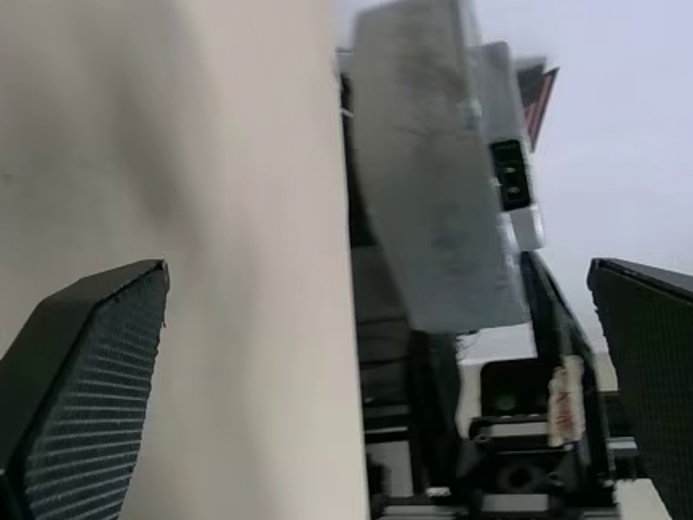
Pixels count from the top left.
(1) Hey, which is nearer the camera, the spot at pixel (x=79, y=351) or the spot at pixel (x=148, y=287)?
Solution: spot at pixel (x=79, y=351)
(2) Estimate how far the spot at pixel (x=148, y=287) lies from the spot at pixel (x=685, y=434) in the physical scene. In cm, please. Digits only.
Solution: 7.4
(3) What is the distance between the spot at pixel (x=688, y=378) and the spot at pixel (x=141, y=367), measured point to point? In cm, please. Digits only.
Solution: 7.2
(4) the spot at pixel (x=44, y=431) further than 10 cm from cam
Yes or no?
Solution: No
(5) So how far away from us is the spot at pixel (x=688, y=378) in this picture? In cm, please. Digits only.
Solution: 7.7
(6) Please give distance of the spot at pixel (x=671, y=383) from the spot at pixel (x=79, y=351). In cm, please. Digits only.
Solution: 7.2
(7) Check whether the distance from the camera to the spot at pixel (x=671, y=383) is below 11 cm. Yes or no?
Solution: Yes
